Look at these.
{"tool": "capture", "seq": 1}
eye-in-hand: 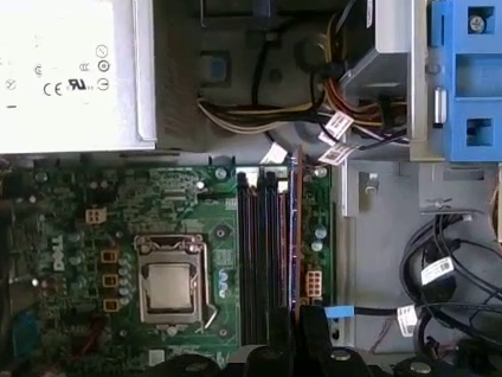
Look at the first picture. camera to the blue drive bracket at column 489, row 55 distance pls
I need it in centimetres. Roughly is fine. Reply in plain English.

Roughly 18 cm.

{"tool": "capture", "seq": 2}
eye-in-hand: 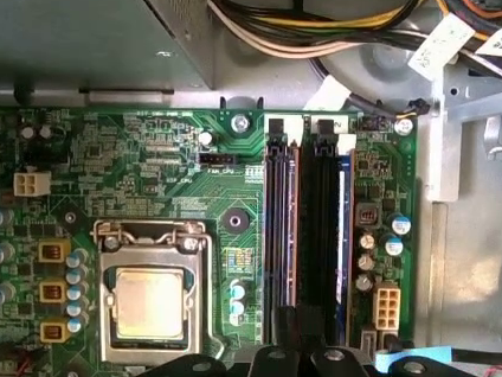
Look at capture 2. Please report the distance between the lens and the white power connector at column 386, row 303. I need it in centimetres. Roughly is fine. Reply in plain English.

It's about 20 cm away.

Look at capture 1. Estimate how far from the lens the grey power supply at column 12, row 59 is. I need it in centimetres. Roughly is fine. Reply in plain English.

Maybe 20 cm.

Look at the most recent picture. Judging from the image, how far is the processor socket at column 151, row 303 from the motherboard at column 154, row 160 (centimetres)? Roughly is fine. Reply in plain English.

It comes to 6 cm.

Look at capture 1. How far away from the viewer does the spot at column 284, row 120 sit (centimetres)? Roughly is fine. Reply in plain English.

Somewhere near 34 cm.

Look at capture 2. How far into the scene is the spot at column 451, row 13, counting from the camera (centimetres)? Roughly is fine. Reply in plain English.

The camera is 18 cm from the spot at column 451, row 13.

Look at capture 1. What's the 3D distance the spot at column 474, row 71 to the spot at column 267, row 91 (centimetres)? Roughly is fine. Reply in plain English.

Around 18 cm, point to point.

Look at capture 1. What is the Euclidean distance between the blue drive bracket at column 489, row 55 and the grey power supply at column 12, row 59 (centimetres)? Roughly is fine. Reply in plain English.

I get 20 cm.

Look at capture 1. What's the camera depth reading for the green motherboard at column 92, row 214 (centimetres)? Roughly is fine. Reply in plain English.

The green motherboard at column 92, row 214 sits about 34 cm away.

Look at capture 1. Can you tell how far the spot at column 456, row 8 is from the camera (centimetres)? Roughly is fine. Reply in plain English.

It's 18 cm away.

